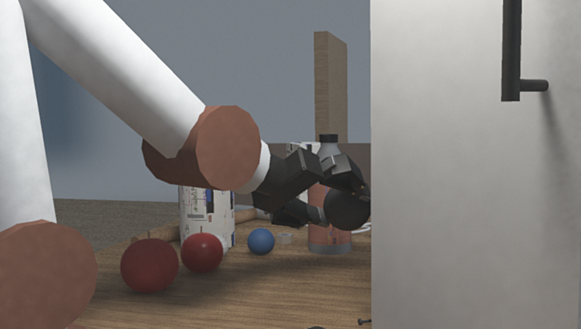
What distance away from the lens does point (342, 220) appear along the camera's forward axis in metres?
0.721

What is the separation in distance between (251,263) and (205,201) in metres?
0.125

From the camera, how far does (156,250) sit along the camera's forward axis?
65.8cm

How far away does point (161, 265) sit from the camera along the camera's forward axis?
2.141ft

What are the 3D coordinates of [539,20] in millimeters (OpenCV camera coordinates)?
(161, -93, 351)

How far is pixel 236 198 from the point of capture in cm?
137.4

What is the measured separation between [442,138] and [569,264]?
0.137m

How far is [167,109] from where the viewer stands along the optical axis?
0.505 metres

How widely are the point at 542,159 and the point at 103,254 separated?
2.314 feet

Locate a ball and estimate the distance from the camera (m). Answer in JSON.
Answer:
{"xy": [346, 210], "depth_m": 0.716}

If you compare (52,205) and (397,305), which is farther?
(397,305)

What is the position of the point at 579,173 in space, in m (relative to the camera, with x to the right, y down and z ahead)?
(0.176, 0.006, 0.332)

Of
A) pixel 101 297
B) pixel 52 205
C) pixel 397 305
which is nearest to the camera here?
pixel 52 205

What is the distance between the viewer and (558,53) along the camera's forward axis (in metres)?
0.340

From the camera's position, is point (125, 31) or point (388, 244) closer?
point (125, 31)

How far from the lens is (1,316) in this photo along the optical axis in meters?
0.381

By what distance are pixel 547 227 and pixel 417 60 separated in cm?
17.5

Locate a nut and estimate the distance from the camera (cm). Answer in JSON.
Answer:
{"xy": [284, 238], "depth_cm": 91.3}

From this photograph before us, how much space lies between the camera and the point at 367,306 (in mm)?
617
